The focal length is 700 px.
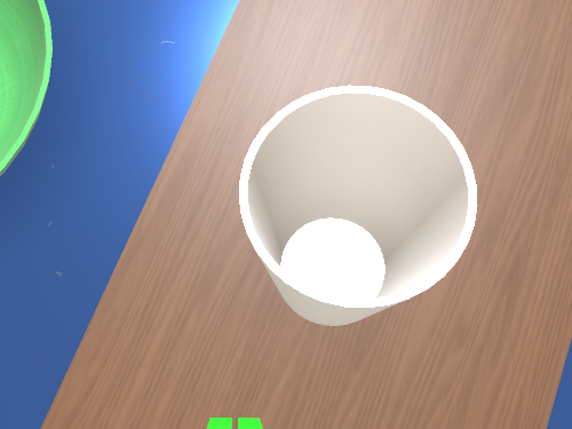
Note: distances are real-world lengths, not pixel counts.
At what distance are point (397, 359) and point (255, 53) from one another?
0.592 ft

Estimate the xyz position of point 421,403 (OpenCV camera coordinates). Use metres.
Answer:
(0.063, 0.088, 0.331)

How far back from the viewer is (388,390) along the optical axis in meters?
0.332

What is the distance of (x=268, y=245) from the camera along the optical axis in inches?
11.60

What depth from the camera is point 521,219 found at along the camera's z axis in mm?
360

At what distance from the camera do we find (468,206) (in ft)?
0.794

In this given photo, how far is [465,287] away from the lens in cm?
34.8

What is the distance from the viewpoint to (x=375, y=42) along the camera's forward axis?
0.391 metres

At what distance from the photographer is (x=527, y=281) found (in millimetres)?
350

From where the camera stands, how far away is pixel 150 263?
350 millimetres

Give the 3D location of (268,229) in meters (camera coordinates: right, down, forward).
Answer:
(-0.008, 0.006, 0.297)
